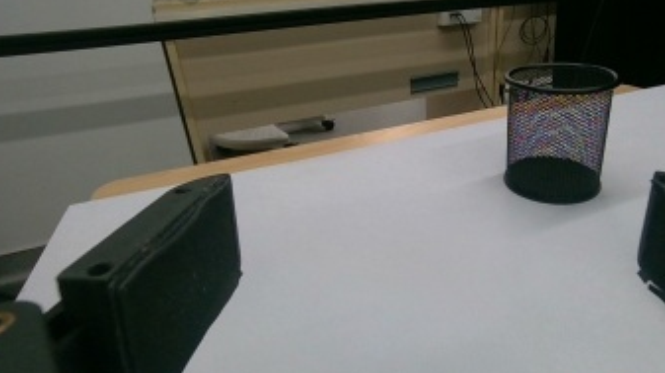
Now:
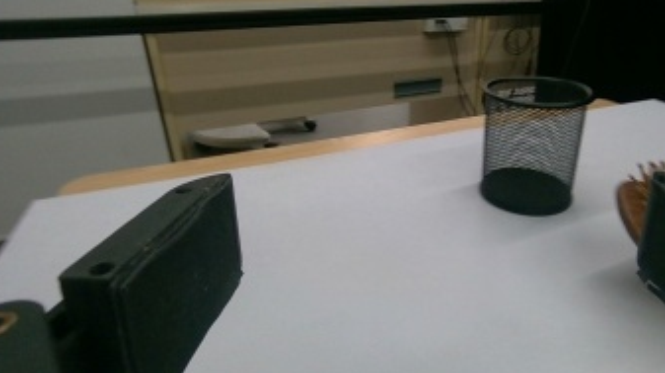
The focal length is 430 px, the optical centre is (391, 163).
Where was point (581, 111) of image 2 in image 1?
[607, 95]
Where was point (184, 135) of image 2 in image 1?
[205, 138]
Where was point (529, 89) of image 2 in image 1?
[547, 79]
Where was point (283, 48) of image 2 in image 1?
[298, 48]
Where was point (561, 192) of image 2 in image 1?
[589, 179]
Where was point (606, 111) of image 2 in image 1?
[632, 96]
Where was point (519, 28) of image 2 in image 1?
[535, 17]
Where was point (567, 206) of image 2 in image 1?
[596, 192]
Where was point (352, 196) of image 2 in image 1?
[376, 191]
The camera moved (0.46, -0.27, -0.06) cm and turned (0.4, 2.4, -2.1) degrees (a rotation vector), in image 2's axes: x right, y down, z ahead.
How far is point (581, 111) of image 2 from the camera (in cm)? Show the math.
Match in image 1: (607, 95)
Lens distortion: small
Corrected for the turn = (607, 95) rotated by (-0.4, -2.4, 2.1) degrees = (587, 107)
Parallax in x = 587 - 581 = 6 px, too small to triangulate
Depth by eye ~ 33.0 cm
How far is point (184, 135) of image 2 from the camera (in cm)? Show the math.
Match in image 1: (205, 138)
Lens distortion: small
Corrected for the turn = (205, 138) rotated by (-0.4, -2.4, 2.1) degrees = (184, 133)
Parallax in y = 133 - 135 = -2 px, too small to triangulate
Depth by eye ~ 140.7 cm
